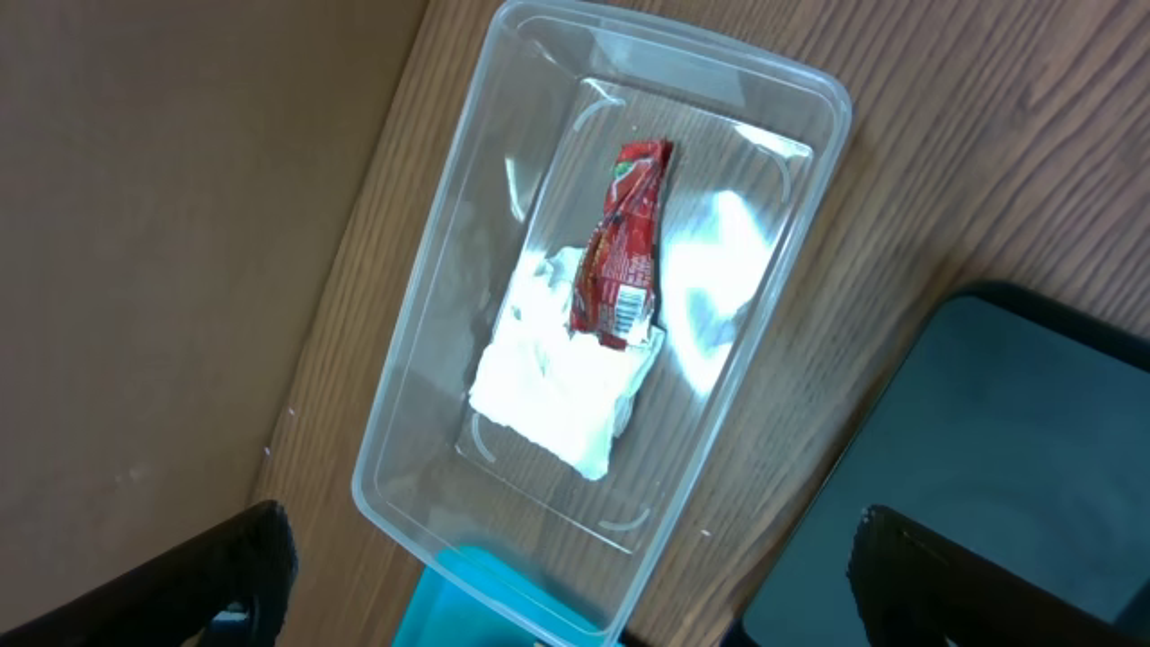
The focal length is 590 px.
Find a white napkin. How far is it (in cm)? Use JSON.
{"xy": [557, 385], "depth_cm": 40.3}
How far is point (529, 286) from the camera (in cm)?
40.7
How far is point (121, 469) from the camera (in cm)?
40.7
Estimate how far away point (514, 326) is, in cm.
41.5
